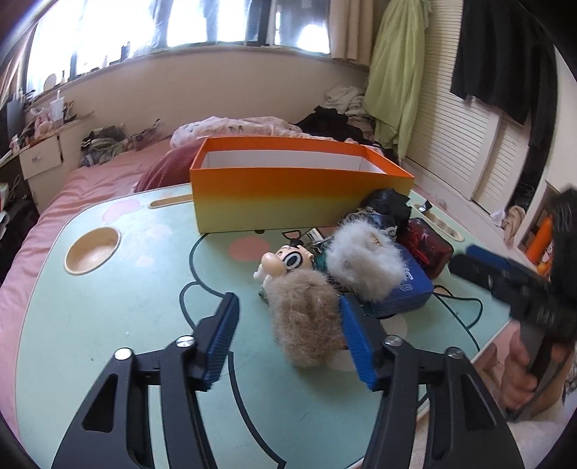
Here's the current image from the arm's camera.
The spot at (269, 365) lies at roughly 122 mm from the camera.
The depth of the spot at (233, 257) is 192 mm.
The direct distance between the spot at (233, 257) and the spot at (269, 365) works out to 100 mm.
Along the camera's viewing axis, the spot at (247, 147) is 270 mm out.
